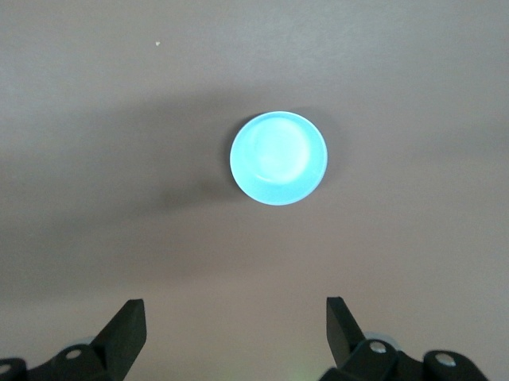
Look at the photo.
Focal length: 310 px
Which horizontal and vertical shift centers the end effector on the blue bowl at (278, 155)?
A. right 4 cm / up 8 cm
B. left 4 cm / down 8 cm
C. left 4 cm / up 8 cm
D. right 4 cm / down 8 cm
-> A
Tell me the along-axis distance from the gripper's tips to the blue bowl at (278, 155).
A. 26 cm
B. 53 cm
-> A
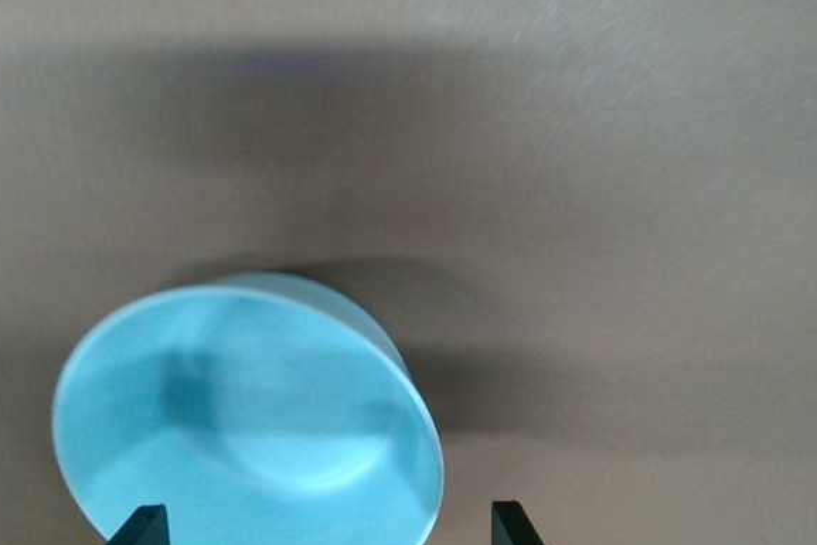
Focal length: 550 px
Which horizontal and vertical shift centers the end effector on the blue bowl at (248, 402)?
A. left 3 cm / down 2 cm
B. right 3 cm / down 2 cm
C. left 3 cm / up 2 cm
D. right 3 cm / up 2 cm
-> C
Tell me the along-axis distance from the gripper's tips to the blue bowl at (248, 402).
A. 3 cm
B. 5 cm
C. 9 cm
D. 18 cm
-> B
